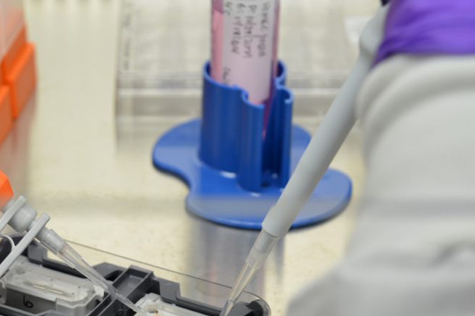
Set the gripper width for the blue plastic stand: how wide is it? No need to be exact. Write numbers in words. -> nine centimetres
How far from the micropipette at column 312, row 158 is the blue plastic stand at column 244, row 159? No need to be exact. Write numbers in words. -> fourteen centimetres
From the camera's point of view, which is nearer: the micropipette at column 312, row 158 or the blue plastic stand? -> the micropipette
